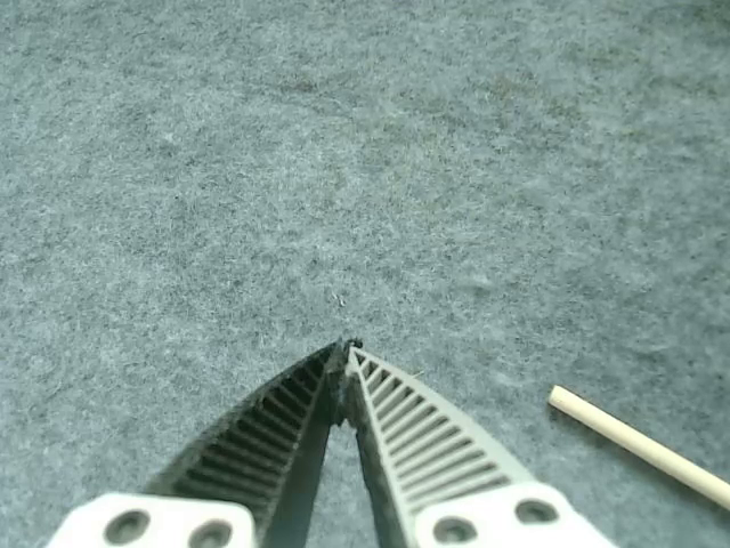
Pixel column 264, row 123 — depth?
1. 199 millimetres 2. 372 millimetres 3. 107 millimetres
-> 1
Pixel column 469, row 509 — depth?
1. 30 millimetres 2. 64 millimetres
-> 2
Pixel column 651, row 147 — depth?
1. 370 millimetres 2. 171 millimetres 3. 79 millimetres 4. 803 millimetres
-> 2
Pixel column 145, row 429 — depth?
1. 264 millimetres 2. 431 millimetres 3. 702 millimetres 4. 162 millimetres
-> 4
Pixel column 59, row 451 — depth?
1. 164 millimetres 2. 99 millimetres
-> 1
Pixel column 138, row 362 — depth?
1. 36 millimetres 2. 171 millimetres 3. 79 millimetres 4. 371 millimetres
-> 2
How much distance separates the camera from pixel column 483, row 349?
1. 267 millimetres 2. 90 millimetres 3. 155 millimetres
-> 3
Quick check: how far is pixel column 651, row 147 from pixel column 264, row 123?
1. 401 millimetres 2. 137 millimetres 3. 281 millimetres 4. 196 millimetres
-> 2
